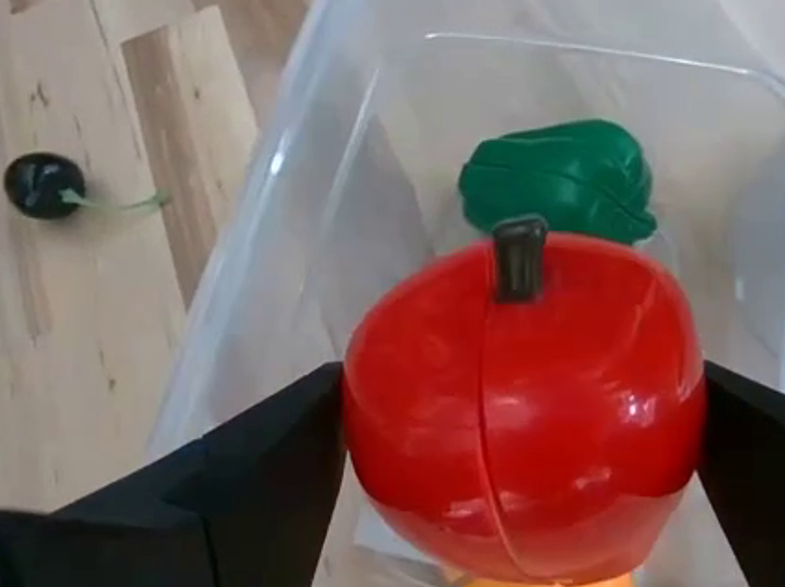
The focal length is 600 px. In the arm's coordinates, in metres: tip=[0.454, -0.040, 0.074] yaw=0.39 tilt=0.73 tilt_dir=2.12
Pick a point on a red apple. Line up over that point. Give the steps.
Red apple: pixel (514, 403)
Where the gripper would land: (524, 385)
Offset right in the image ~ 0.000 m
Offset up in the image ~ -0.009 m
Image right, in the arm's axes = (cos(yaw), sin(yaw)) = (cos(0.39), sin(0.39)) = (0.925, 0.380)
Image up, in the arm's axes = (-sin(yaw), cos(yaw)) = (-0.380, 0.925)
Move = offset right * image right + offset up * image up = 0.000 * (0.925, 0.380) + (-0.009) * (-0.380, 0.925) = (0.003, -0.008) m
Goal = tip + move = (0.454, -0.040) + (0.003, -0.008) = (0.457, -0.048) m
Length of the move = sqrt(0.003**2 + (-0.008)**2) = 0.009 m
Lined up to begin with (within 0.02 m)? 0.009 < 0.02, so yes
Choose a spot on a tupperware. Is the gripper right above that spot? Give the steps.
Tupperware: pixel (326, 117)
Where the gripper would land: (524, 385)
Offset right in the image ~ -0.074 m
Offset up in the image ~ 0.116 m
Image right, in the arm's axes = (cos(yaw), sin(yaw)) = (cos(0.39), sin(0.39)) = (0.925, 0.380)
Image up, in the arm's axes = (-sin(yaw), cos(yaw)) = (-0.380, 0.925)
Move = offset right * image right + offset up * image up = -0.074 * (0.925, 0.380) + 0.116 * (-0.380, 0.925) = (-0.113, 0.079) m
Goal = tip + move = (0.454, -0.040) + (-0.113, 0.079) = (0.341, 0.039) m
Length of the move = sqrt((-0.113)**2 + 0.079**2) = 0.138 m
Lined up (within 0.02 m)? 0.138 >= 0.02, so no
